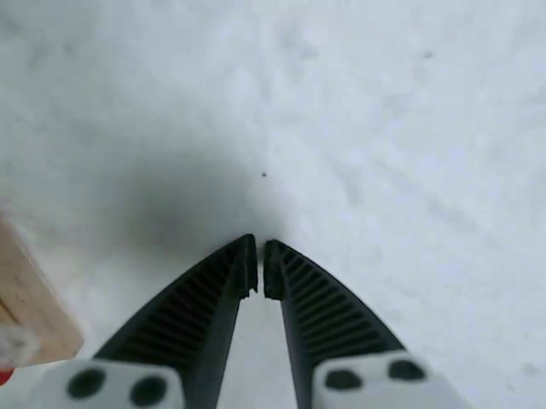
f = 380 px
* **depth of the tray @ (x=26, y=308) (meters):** 0.129
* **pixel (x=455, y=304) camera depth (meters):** 0.131
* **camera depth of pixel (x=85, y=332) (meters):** 0.143
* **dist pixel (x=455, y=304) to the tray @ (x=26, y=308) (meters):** 0.144
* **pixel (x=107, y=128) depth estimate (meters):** 0.110
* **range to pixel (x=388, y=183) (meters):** 0.113
